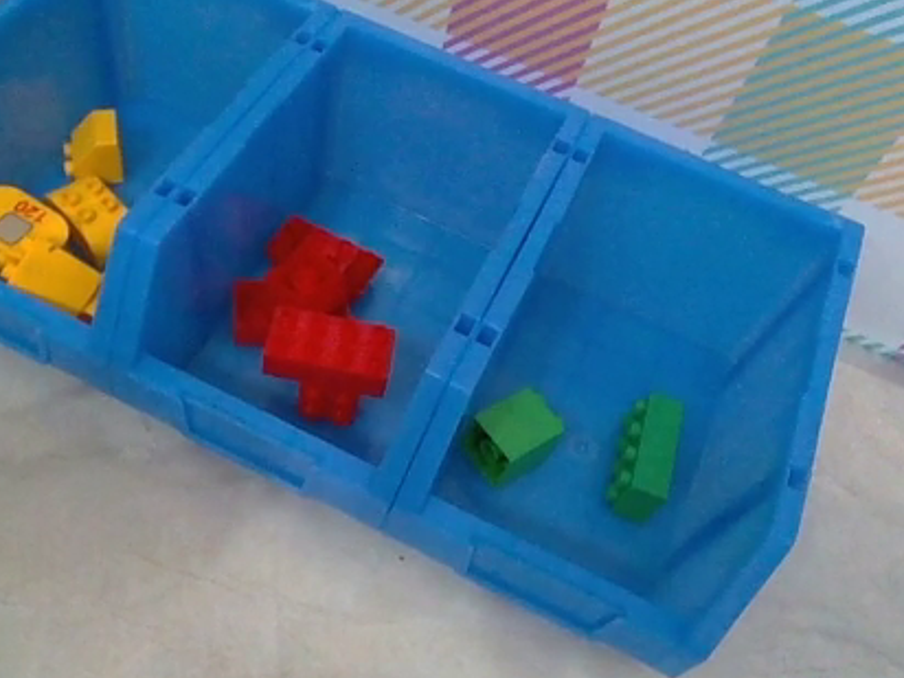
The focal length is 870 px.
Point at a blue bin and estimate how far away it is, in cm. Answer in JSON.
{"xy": [670, 275], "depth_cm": 50.0}
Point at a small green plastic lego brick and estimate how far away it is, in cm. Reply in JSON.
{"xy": [514, 433], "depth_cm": 44.6}
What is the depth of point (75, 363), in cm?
43.2
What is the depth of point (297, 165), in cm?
50.3
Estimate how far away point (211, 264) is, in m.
0.446
